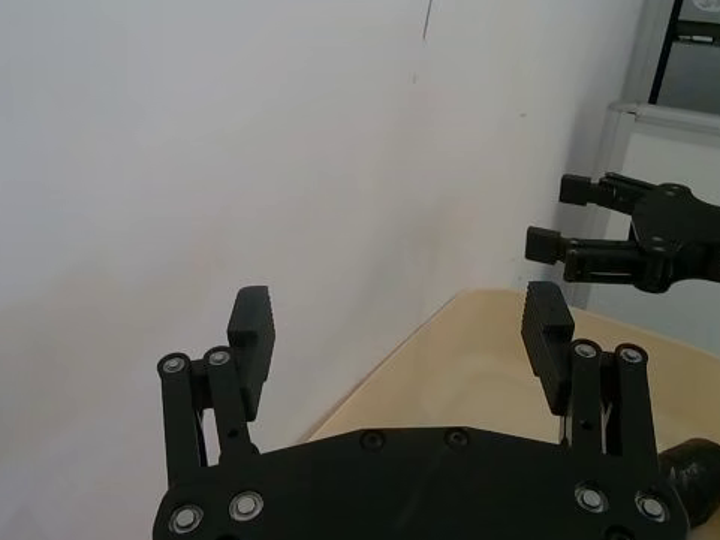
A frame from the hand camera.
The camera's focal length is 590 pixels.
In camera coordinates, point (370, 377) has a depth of 0.457 metres.
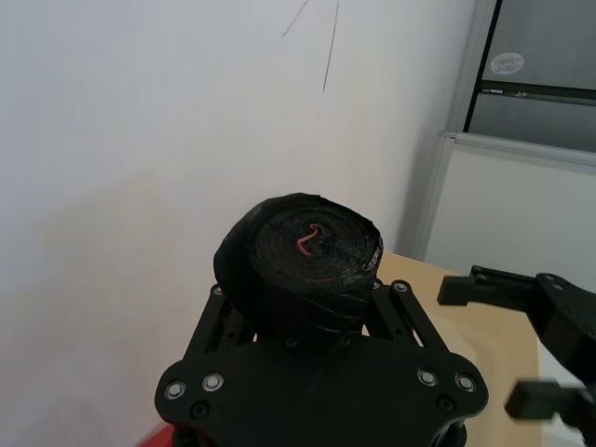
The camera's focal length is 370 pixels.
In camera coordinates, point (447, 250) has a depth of 0.978 metres.
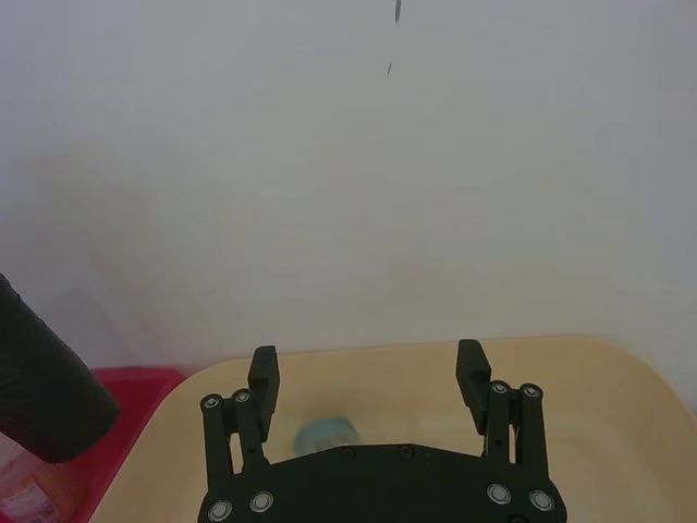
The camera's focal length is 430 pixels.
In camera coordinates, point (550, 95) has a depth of 0.244 metres.
